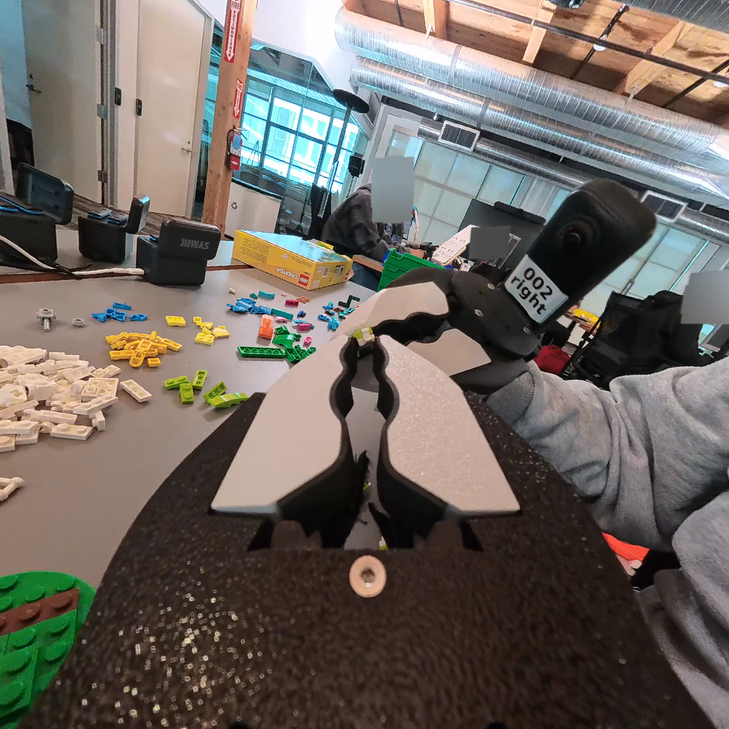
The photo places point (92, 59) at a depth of 308 centimeters.
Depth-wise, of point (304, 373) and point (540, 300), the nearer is point (304, 373).
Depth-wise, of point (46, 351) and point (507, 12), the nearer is point (46, 351).
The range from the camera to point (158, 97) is 363 centimeters.
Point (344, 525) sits 19 centimeters from the camera.
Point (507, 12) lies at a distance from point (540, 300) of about 466 centimeters.
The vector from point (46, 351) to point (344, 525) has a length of 25 centimeters.
